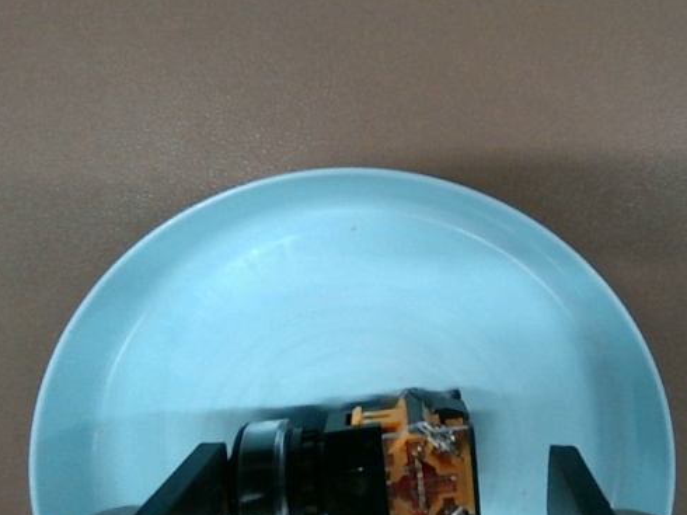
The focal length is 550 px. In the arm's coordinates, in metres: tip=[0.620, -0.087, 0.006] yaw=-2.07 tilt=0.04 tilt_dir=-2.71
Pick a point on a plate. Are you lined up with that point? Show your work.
Plate: pixel (313, 288)
Where the gripper would land: (388, 475)
Error right in the picture ≈ -0.021 m
Error up in the picture ≈ 0.057 m
Picture right, in the arm's axes = (cos(yaw), sin(yaw)) = (cos(-2.07), sin(-2.07)) = (-0.479, -0.878)
Picture up, in the arm's axes = (-sin(yaw), cos(yaw)) = (0.878, -0.479)
Move = error right · picture right + error up · picture up = -0.021 · (-0.479, -0.878) + 0.057 · (0.878, -0.479) = (0.060, -0.009) m
Goal = tip + move = (0.620, -0.087) + (0.060, -0.009) = (0.680, -0.096) m
Length of the move = √(0.060² + (-0.009)²) = 0.061 m
Lined up (within 0.02 m)? 0.061 ≥ 0.02, so no
